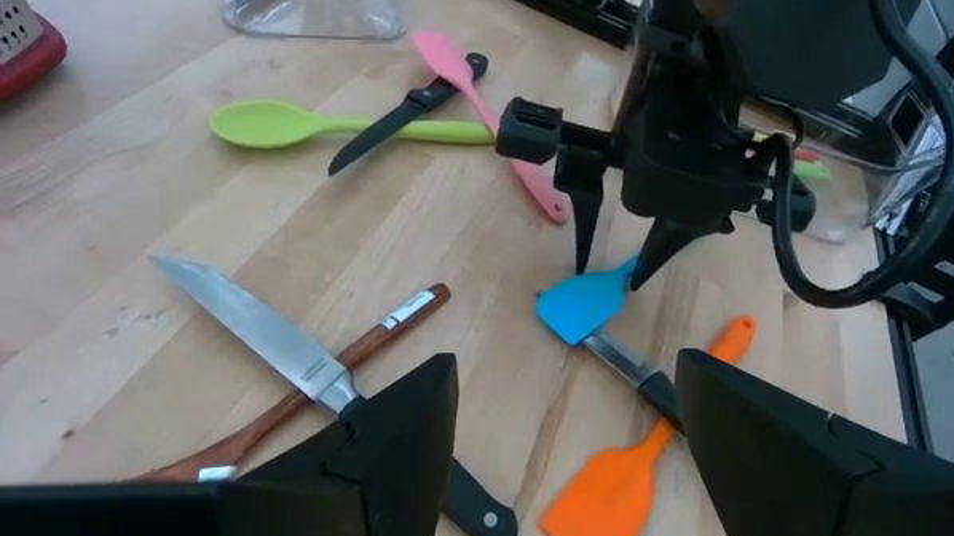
Robot, how far are your fingertips from the brown-handled spoon located at (225, 453), in centimeters? 18.7 cm
Before grasping the green spoon located at (252, 123), what lateral and vertical alignment move is needed, in centimeters? 18.2 cm to the left and 3.6 cm up
Left/right offset of the orange spatula located at (594, 519) with respect to the end effector, in centimeters? 2.8 cm to the right
Looking at the gripper, is the steel knife located at (289, 350) off to its left or its right? Left
Distance of the small black-handled knife located at (431, 96) from the gripper fingertips, in centimeters? 33.2 cm
How far ahead of your fingertips is the green spoon located at (252, 123), counting only the way the gripper faces, in centimeters? 25.2 cm
